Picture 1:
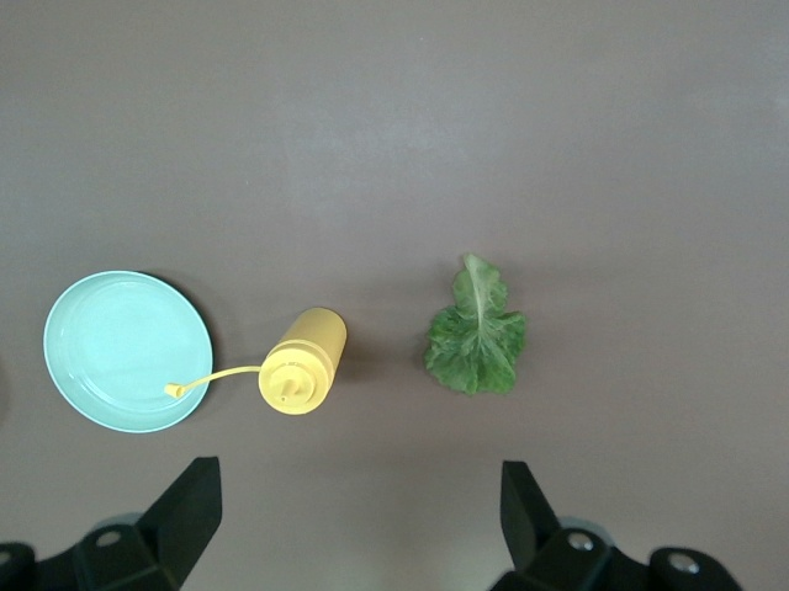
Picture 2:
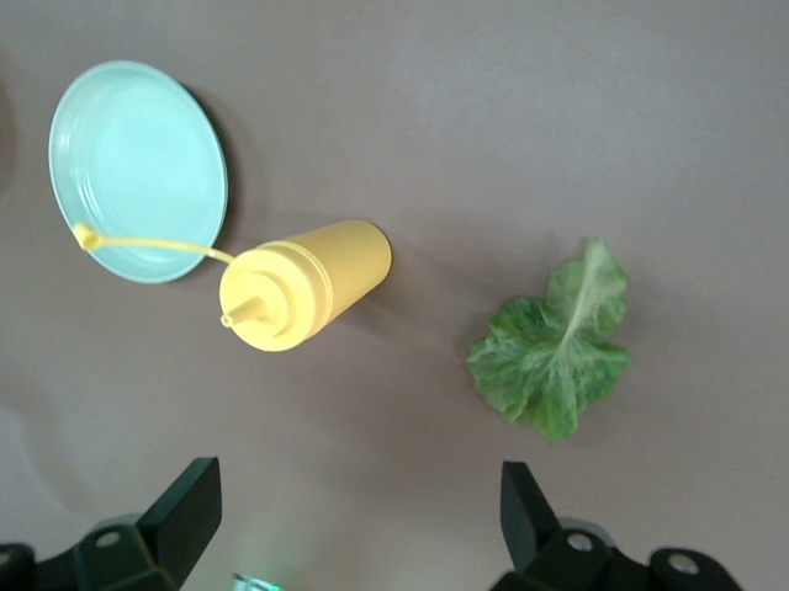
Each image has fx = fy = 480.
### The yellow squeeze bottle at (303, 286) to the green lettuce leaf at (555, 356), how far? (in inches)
about 8.7 inches

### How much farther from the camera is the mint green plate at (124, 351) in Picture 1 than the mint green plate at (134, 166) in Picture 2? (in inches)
4.4 inches

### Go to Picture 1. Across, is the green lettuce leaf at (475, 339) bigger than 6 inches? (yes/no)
no

